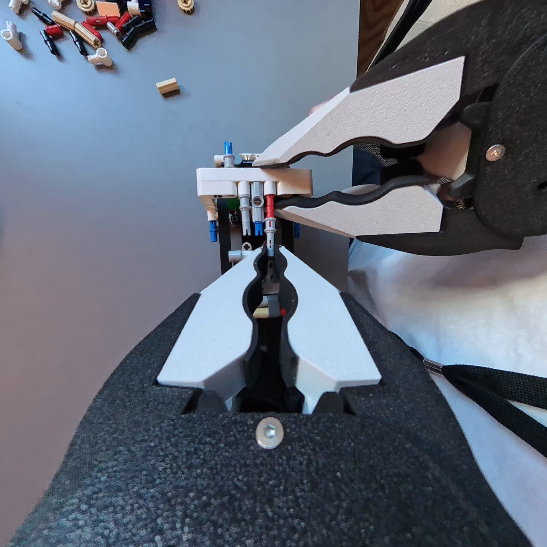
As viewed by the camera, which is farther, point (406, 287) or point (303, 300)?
point (406, 287)

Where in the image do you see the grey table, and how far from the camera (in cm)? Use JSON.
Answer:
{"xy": [89, 177], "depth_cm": 18.6}

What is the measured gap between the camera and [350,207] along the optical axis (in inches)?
4.94

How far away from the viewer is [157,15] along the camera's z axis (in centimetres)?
19.0

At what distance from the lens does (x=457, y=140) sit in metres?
0.11

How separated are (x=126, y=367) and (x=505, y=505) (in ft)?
0.76

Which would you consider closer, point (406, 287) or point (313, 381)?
point (313, 381)

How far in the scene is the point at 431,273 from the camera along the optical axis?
203mm

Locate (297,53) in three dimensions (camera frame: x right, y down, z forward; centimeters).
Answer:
(2.1, -19.5, 20.4)

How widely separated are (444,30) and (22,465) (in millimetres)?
372

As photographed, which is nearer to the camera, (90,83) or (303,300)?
(303,300)

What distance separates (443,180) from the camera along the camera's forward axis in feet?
0.40

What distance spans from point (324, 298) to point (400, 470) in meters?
0.06

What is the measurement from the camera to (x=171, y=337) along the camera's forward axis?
7.7 centimetres

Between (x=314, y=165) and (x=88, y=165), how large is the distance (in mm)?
189

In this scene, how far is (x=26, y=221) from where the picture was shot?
0.18 meters

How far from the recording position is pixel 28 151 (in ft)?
0.59

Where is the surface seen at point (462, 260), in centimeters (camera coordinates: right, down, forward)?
(15.2, -1.0, 18.4)
